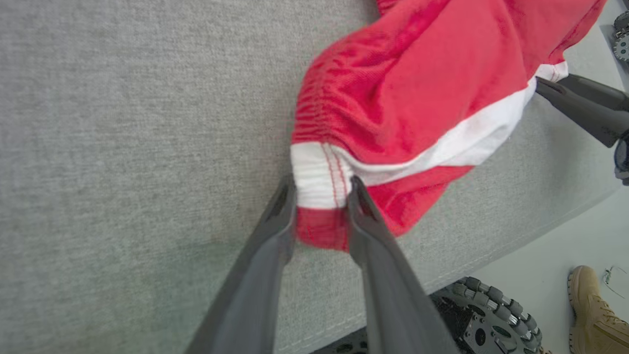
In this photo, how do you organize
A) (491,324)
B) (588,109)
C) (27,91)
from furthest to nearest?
(491,324) → (588,109) → (27,91)

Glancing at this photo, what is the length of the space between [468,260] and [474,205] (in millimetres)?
37

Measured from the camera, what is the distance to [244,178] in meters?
0.12

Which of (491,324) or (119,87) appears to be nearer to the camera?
(119,87)

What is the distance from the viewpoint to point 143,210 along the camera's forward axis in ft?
0.32

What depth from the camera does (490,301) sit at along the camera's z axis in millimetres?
411

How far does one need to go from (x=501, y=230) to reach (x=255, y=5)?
0.717 feet

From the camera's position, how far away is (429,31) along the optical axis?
0.369 ft

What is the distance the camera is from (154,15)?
10.4 cm

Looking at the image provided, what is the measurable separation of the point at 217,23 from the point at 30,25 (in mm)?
65

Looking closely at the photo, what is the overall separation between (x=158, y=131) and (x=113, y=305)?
6.4 cm

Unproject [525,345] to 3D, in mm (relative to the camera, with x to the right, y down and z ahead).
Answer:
(327, 263, 411)

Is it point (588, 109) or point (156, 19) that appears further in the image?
point (588, 109)

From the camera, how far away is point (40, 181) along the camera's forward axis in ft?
0.28

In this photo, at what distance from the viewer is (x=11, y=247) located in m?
0.08

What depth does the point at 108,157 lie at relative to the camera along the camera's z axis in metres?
0.09

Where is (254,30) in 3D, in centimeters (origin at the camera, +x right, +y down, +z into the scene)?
(-2.7, -6.7, 12.1)

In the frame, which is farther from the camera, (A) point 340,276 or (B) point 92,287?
(A) point 340,276

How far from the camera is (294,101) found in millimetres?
126

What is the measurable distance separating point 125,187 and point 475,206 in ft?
0.65

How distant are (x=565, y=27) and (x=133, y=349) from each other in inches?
12.29

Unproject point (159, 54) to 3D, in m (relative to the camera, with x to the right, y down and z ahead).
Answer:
(-0.061, -0.048, 0.103)

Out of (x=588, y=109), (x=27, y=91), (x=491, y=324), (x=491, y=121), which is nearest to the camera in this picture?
(x=27, y=91)
